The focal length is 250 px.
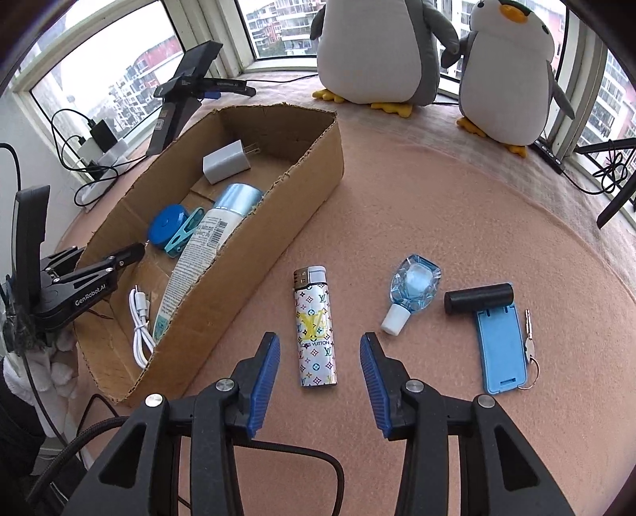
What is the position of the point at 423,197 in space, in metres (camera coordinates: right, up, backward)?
(0.092, 0.069, -0.196)

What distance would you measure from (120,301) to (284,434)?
212mm

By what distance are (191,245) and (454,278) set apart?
0.197 m

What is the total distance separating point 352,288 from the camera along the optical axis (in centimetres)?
17.1

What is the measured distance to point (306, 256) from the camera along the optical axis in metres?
0.188

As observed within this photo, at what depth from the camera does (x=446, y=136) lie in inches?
9.16

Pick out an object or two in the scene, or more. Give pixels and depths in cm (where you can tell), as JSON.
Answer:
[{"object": "ring", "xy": [531, 349]}, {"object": "patterned lighter", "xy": [316, 330], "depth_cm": 15.3}, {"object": "white cap", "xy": [396, 319], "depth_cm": 14.6}, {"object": "pink tabletop", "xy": [457, 206], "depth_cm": 18.7}, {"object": "coiled white cable", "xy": [141, 330]}, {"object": "black cylinder", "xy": [479, 298], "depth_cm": 13.6}]

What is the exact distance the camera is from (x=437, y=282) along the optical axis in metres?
0.150

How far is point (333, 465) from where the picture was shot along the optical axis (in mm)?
122

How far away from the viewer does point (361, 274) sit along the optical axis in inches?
6.87

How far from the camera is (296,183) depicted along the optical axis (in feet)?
0.486

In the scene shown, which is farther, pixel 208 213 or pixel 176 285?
pixel 208 213

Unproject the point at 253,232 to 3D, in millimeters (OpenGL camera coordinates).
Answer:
(-37, 25, -135)

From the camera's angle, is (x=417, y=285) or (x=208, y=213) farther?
(x=208, y=213)

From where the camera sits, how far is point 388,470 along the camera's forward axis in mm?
115

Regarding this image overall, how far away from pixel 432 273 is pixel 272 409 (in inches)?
5.50

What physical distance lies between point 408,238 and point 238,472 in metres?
0.218

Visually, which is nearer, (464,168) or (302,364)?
(302,364)
